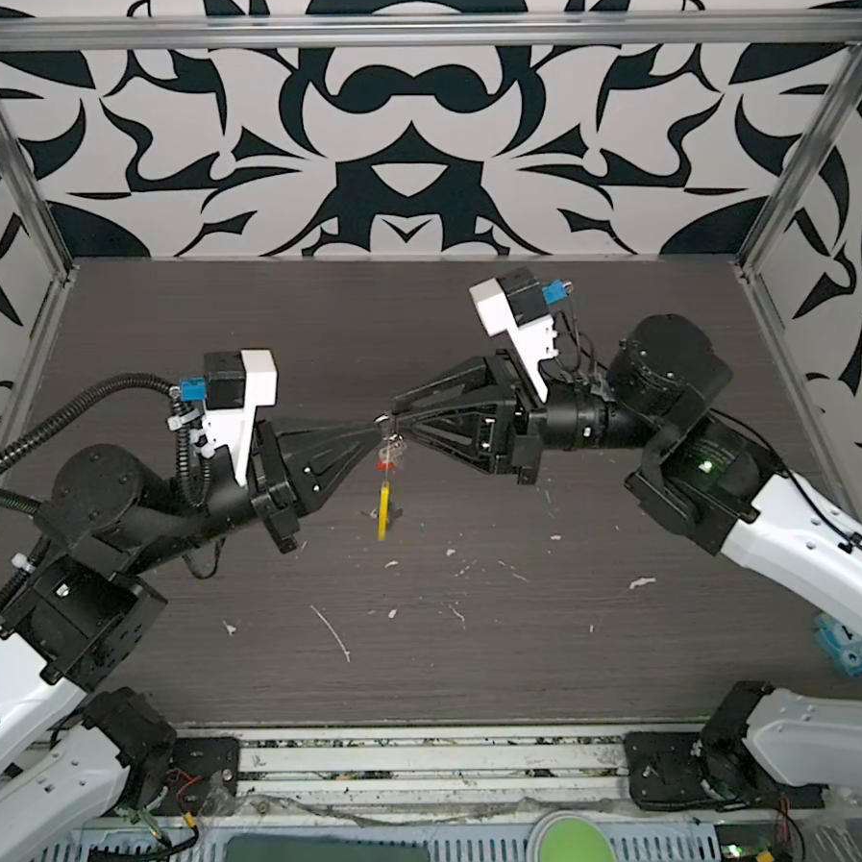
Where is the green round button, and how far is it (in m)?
(571, 852), 0.692 m
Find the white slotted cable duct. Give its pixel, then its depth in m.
(655, 847), 0.720 m
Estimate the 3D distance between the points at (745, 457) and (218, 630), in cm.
61.7
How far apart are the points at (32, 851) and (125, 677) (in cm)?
17.8
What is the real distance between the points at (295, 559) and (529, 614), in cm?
29.2
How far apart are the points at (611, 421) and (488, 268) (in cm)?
74.6
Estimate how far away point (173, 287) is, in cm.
125.4
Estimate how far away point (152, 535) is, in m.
0.49
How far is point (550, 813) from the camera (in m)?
0.73
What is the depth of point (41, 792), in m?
0.58
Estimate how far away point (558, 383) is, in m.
0.54
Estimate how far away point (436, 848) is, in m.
0.72
